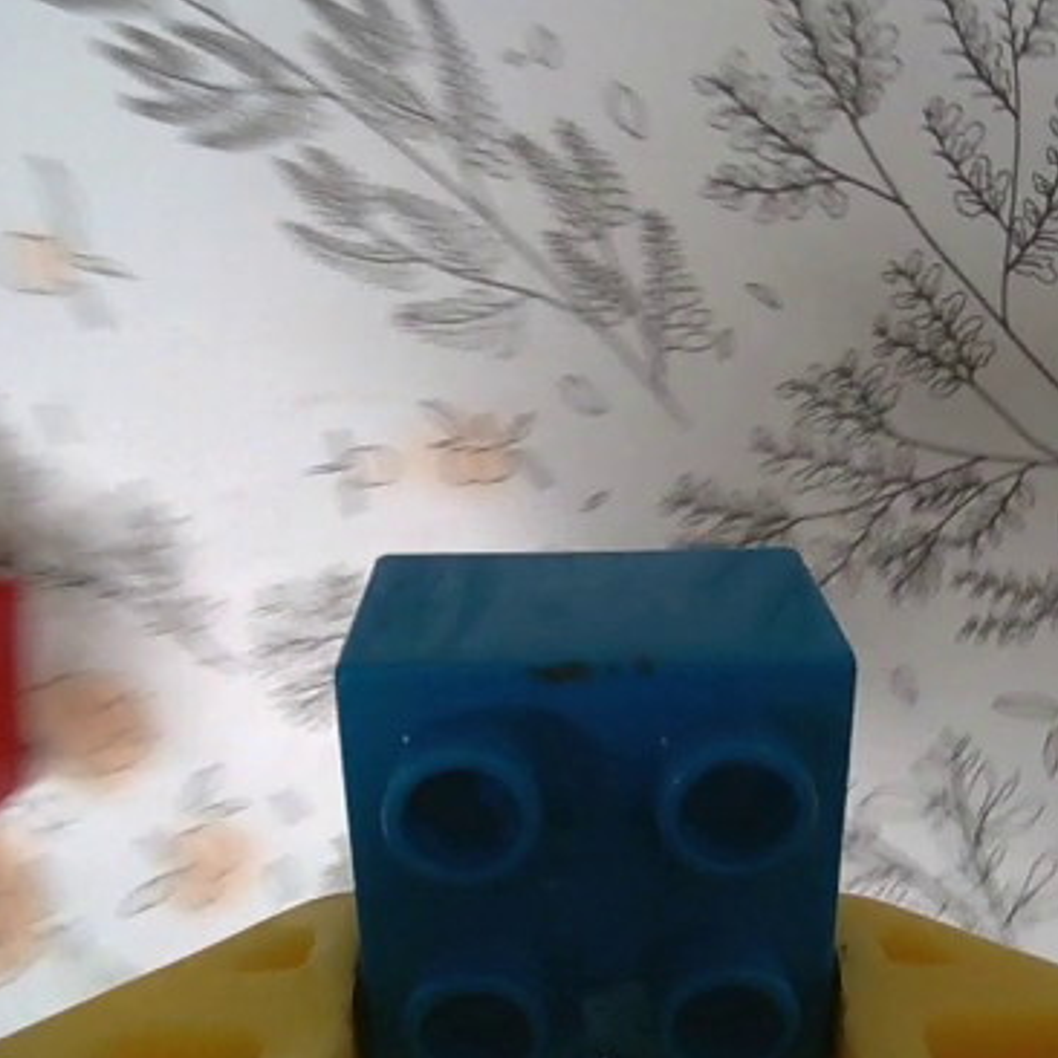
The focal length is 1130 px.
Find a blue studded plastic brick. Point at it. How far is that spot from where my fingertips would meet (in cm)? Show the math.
Where the fingertips would meet: pixel (595, 958), depth ≈ 9.3 cm
Blue studded plastic brick: pixel (594, 744), depth ≈ 7.2 cm
Ahead = object depth - fingertip depth = 7.2 - 9.3 = -2.1 cm
Right of the fingertips ≈ 0.0 cm
Down from the fingertips ≈ -2.2 cm
Total distance = √(ahead² + right² + down²) = √((-2.1)² + 0.0² + (-2.2)²) = 3.0 cm
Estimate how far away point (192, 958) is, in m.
0.080
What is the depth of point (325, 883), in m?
0.169
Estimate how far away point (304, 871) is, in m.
0.169
